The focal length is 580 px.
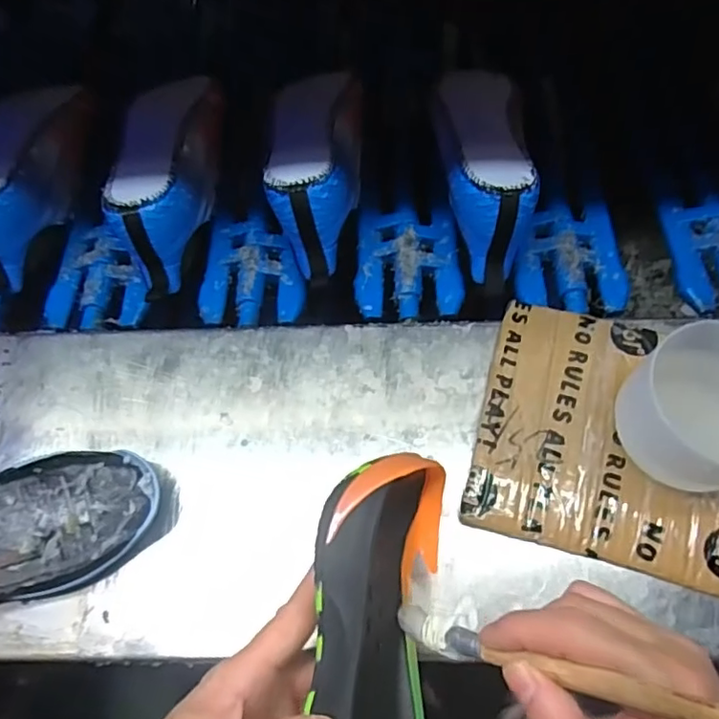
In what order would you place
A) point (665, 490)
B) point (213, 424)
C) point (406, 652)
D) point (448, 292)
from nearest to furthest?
point (406, 652)
point (665, 490)
point (213, 424)
point (448, 292)

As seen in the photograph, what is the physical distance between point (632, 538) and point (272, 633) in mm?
237

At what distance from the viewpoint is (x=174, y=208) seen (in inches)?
18.70

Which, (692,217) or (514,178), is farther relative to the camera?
(692,217)

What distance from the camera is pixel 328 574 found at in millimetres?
281

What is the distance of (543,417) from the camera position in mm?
412

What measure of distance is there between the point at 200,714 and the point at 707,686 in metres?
0.215

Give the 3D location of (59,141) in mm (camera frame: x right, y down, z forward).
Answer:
(-288, -210, 558)

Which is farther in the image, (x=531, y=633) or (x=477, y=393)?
(x=477, y=393)

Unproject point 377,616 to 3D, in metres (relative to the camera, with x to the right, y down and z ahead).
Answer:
(0.009, 0.135, 0.306)

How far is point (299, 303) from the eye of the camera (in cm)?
52.0

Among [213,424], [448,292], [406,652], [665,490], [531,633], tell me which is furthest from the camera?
[448,292]

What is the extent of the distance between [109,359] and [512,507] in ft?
1.075

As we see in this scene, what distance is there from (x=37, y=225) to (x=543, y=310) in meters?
0.446

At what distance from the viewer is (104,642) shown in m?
0.378

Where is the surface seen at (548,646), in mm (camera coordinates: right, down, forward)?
(82, 125, 253)

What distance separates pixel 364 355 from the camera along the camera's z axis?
0.450 metres

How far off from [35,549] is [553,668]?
1.083ft

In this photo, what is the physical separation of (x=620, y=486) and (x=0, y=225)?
20.54 inches

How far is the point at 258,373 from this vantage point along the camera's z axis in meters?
0.449

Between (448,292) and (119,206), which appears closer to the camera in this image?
(119,206)

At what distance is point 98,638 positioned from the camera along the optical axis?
38.0cm

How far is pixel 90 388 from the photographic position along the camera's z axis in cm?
45.3
